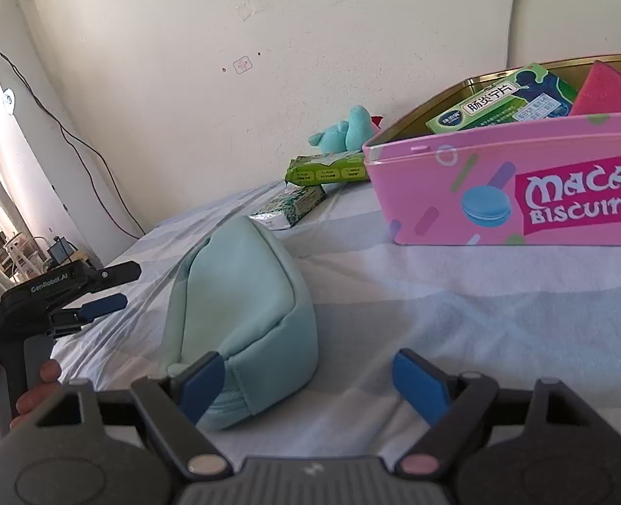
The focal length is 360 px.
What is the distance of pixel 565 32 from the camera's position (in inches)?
12.39

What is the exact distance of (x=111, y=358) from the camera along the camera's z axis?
30.4 centimetres

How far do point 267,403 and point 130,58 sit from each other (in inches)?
29.76

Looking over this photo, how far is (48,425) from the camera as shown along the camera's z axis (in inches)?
2.39

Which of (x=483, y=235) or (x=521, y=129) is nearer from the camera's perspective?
(x=521, y=129)

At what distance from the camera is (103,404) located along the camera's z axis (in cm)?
7.5

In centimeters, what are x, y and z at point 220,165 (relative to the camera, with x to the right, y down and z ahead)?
(-17.6, -17.3, 68.7)

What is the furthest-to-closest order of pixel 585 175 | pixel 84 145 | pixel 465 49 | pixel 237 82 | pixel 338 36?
pixel 84 145, pixel 237 82, pixel 338 36, pixel 465 49, pixel 585 175

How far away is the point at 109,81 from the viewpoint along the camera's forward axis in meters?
0.668

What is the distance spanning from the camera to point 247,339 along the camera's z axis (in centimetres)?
14.2

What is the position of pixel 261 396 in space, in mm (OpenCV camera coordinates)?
(-21, 61, 144)

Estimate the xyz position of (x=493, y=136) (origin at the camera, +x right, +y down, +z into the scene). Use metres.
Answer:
(0.091, -0.059, 0.158)

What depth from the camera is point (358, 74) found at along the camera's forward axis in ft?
1.578

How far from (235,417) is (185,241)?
0.435 metres

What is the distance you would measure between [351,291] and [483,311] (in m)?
0.088

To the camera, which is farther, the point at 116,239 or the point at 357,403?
the point at 116,239

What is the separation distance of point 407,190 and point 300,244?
134 millimetres

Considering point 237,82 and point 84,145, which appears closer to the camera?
point 237,82

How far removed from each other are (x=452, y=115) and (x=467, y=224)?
11.9 cm

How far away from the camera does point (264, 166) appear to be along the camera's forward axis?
0.646m

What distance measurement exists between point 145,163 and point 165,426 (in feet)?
2.722

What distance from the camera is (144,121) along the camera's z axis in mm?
698

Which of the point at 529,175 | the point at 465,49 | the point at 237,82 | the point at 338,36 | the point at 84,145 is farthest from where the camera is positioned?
the point at 84,145
